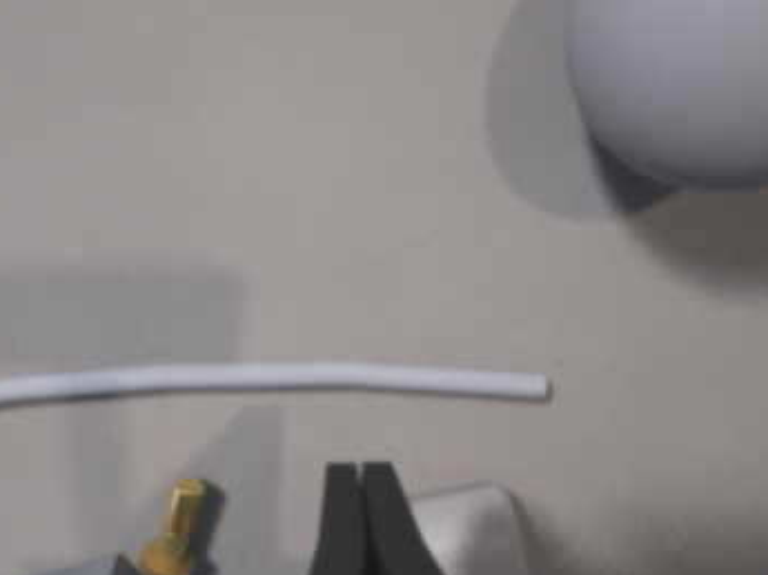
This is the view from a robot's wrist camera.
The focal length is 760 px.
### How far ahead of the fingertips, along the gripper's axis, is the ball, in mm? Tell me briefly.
Still 20 millimetres.

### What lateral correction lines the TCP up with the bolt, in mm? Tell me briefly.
43 millimetres left, roughly.

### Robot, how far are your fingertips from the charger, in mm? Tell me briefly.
85 millimetres from the fingertips.

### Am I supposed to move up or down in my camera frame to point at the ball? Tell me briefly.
Up, in the image.

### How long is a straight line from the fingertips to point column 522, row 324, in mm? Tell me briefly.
Roughly 90 millimetres.

